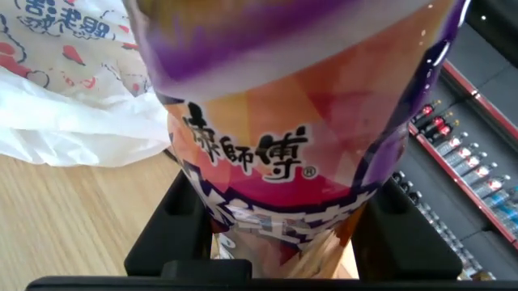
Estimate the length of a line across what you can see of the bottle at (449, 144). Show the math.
Physical size ≈ 22.0 cm
Endpoints: (438, 152), (467, 133)
Size in pixels = √((467 - 438)² + (152 - 133)²) = 35 px
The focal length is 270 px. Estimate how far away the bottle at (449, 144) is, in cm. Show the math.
Distance = focal length × physical size / size in pixels = 270 × 22.0 / 35 = 169.7 cm
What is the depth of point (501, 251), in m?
1.695
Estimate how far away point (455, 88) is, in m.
1.669
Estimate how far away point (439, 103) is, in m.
1.739
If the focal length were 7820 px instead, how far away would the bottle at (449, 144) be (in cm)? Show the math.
Distance = focal length × physical size / size in pixels = 7820 × 22.0 / 35 = 4915.4 cm
